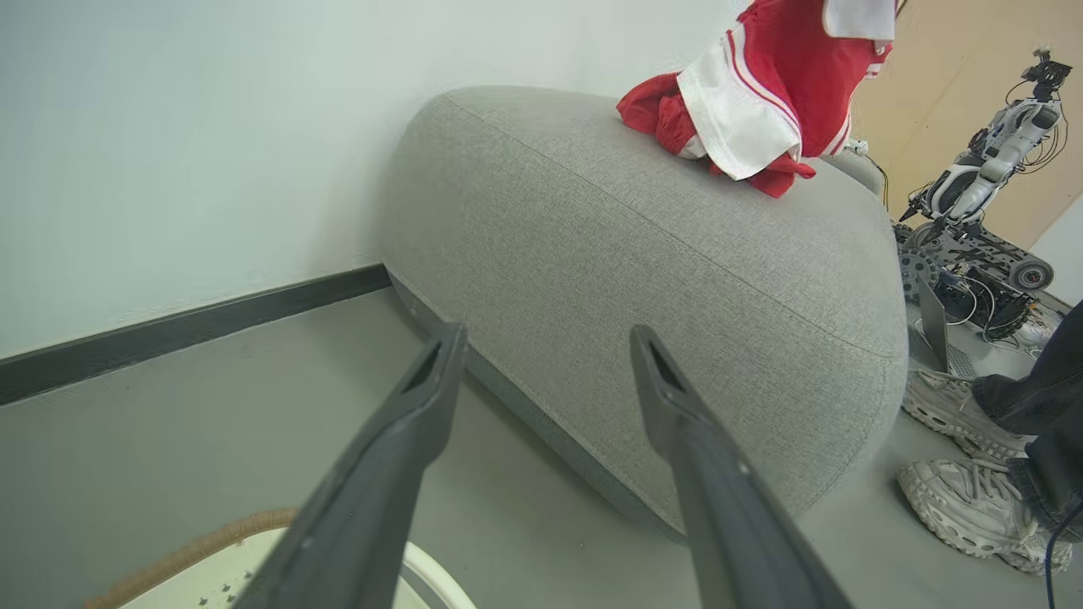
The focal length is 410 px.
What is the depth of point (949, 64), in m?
2.079
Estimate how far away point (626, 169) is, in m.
0.365
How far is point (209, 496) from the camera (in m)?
0.349
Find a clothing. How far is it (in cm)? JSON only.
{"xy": [761, 85], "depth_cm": 34.1}
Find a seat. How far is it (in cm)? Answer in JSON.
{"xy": [677, 255], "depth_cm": 32.1}
